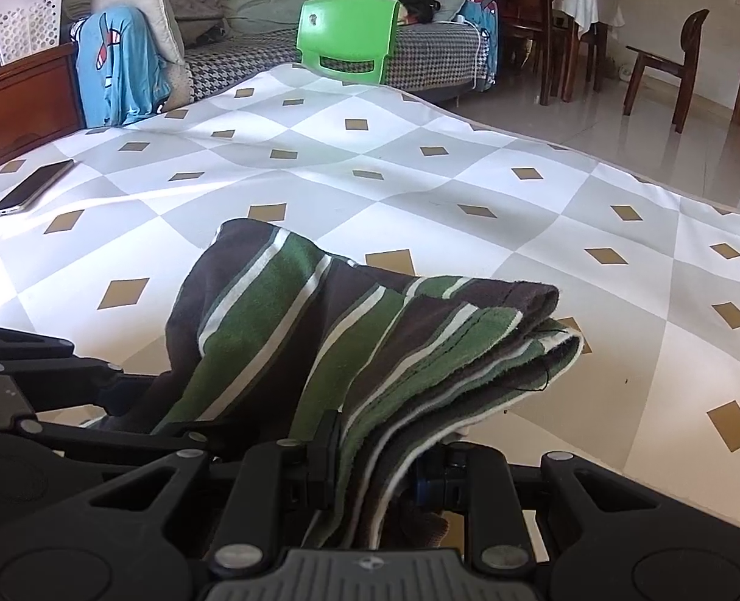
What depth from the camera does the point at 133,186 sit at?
1.768ft

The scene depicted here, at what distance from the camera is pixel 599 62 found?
2.611 metres

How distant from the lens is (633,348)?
33.5cm

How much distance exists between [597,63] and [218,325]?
134.64 inches

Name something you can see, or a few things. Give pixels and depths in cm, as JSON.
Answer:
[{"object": "phone", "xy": [32, 187], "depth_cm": 51.8}]

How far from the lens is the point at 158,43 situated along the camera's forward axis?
792mm

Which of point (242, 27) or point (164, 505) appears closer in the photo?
point (164, 505)

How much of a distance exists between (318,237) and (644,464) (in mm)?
365

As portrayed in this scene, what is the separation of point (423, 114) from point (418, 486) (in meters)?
0.911

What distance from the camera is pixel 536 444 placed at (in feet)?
0.875

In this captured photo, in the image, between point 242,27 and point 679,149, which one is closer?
point 242,27

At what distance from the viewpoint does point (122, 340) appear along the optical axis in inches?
13.36

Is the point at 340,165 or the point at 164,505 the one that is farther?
the point at 340,165

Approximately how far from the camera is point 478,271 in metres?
0.417

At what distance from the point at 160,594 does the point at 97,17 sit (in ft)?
3.714

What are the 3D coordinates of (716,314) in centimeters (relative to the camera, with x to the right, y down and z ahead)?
(37.9, 1.2, 39.1)

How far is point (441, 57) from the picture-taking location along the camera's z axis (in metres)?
1.604

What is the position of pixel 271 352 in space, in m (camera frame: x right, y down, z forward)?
(-0.045, 0.023, 0.203)
